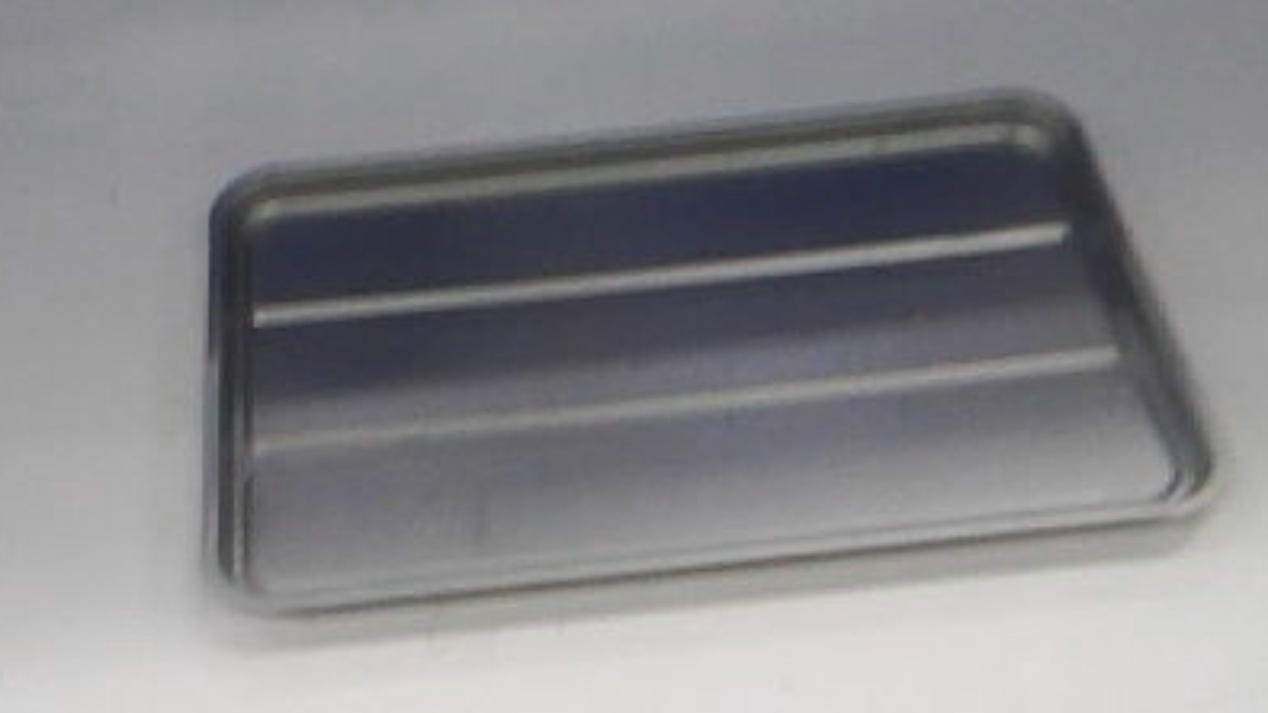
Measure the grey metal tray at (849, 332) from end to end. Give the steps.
Physical size ≈ 23.3 cm
Edges: (216, 397), (1148, 298)
Size in pixels = √((1148 - 216)² + (397 - 298)²) = 937 px
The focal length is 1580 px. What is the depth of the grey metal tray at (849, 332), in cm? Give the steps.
Distance = focal length · physical size / size in pixels = 1580 · 23.3 / 937 = 39.3 cm
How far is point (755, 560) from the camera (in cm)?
35.9
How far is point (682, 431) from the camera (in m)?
0.38
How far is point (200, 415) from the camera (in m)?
0.40
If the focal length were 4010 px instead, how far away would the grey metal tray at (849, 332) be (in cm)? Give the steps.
Distance = focal length · physical size / size in pixels = 4010 · 23.3 / 937 = 99.7 cm
